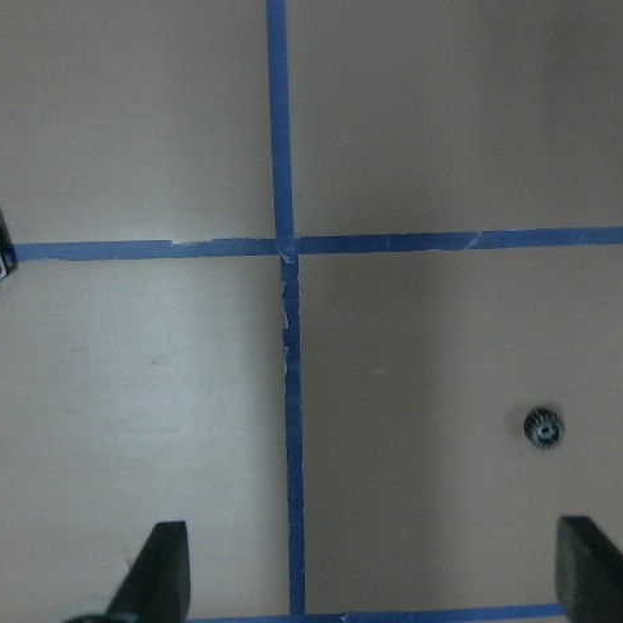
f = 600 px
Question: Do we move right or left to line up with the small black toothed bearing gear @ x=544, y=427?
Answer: Right

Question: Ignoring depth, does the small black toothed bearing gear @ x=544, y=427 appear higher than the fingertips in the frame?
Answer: Yes

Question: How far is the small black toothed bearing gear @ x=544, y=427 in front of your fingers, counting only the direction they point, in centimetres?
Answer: 19.6 centimetres

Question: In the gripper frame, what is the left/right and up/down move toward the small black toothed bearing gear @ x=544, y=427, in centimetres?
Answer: 11.8 centimetres to the right, 3.2 centimetres down

